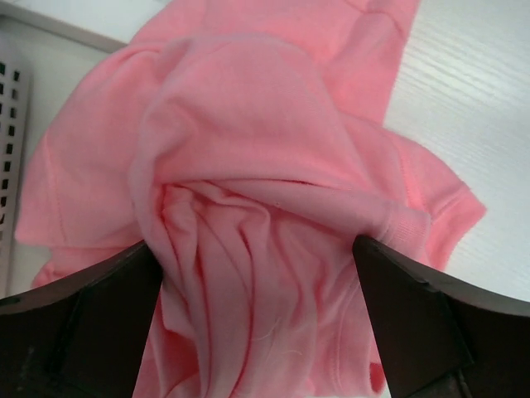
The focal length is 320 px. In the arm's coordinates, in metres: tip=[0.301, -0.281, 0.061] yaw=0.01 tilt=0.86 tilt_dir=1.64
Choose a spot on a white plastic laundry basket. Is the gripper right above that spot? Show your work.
White plastic laundry basket: at (15, 70)
Going straight down, the gripper lands at: (262, 243)
Error right in the image ≈ -0.142 m
Error up in the image ≈ 0.090 m
Image right, in the arm's axes = (cos(yaw), sin(yaw)) = (cos(0.01), sin(0.01)) = (1.000, 0.010)
Image up, in the arm's axes = (-sin(yaw), cos(yaw)) = (-0.010, 1.000)
Move = error right × image right + error up × image up = -0.142 × (1.000, 0.010) + 0.090 × (-0.010, 1.000) = (-0.143, 0.089) m
Target = tip + move = (0.301, -0.281) + (-0.143, 0.089) = (0.158, -0.192) m
Distance to move = √((-0.143)² + 0.089²) = 0.168 m
Lined up (within 0.02 m)? 0.168 ≥ 0.02, so no
